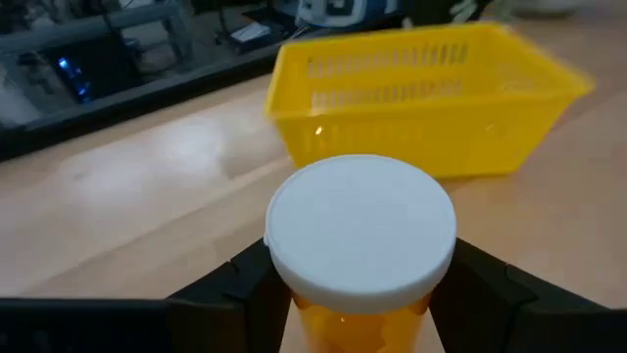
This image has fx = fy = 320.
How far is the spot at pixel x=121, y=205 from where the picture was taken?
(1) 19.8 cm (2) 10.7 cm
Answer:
1
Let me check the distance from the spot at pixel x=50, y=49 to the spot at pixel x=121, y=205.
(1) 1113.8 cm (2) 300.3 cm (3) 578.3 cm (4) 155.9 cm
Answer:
2
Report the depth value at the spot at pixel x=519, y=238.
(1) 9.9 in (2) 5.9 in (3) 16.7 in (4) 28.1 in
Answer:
2
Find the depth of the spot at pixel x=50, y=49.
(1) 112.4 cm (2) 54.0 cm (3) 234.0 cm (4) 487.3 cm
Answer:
3
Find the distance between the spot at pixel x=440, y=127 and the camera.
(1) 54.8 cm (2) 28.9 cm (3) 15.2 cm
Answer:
3
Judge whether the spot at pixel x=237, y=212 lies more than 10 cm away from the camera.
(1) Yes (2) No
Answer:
1
